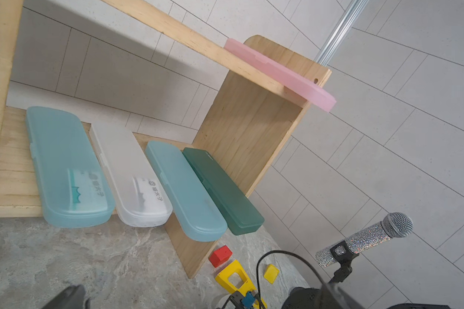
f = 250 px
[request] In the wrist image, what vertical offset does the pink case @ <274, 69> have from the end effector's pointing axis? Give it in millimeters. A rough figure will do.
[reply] Nudge it 31 millimetres up.
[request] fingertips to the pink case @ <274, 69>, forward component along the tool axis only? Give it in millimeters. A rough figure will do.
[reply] 278 millimetres ahead.
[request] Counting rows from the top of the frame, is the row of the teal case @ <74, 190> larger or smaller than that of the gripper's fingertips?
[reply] The row number is smaller for the teal case @ <74, 190>.
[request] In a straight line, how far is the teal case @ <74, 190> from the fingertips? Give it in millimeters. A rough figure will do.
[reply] Around 231 millimetres, I'd say.
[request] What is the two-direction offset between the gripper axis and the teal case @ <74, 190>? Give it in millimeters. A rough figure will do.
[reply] You'd move 143 millimetres to the left and 71 millimetres down.
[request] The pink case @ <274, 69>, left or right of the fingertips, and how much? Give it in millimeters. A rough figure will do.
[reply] Around 94 millimetres to the right.
